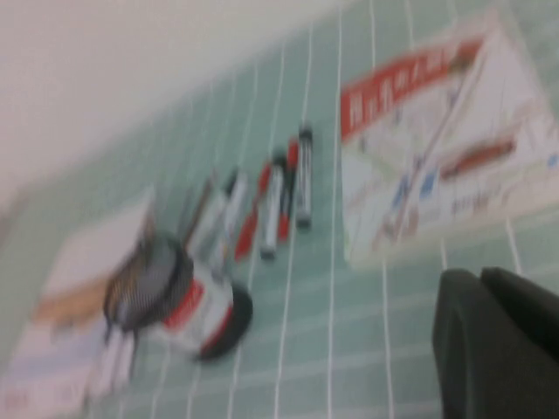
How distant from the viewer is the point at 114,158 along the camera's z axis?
98.2cm

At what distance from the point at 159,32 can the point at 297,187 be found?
426 millimetres

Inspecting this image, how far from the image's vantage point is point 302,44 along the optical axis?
753 millimetres

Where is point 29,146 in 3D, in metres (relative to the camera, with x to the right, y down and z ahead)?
(-0.477, -0.136, 1.044)

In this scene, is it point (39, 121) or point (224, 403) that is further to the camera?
point (39, 121)

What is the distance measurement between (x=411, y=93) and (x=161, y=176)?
42.9 centimetres

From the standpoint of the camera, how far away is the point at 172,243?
0.46 m

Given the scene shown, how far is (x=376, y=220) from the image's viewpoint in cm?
43.2

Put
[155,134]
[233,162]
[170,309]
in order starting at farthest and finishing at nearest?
1. [155,134]
2. [233,162]
3. [170,309]

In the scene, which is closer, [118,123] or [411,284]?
[411,284]

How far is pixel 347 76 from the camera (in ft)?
2.05

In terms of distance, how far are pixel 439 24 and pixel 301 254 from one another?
0.29 metres

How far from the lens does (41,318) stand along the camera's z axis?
28.79 inches

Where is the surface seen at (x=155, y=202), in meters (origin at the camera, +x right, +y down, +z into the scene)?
(-0.165, -0.018, 0.747)

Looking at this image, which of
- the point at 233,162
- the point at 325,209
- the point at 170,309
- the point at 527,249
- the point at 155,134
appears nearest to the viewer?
the point at 527,249

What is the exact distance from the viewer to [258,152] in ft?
2.15

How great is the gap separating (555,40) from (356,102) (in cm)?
18.4

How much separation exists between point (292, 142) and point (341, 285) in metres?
0.22

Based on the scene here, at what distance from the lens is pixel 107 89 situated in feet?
3.02

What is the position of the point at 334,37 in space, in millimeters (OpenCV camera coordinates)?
(82, -237, 703)

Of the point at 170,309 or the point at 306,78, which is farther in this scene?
the point at 306,78

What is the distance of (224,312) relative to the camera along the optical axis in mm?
467

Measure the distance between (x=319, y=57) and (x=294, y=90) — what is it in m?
0.06
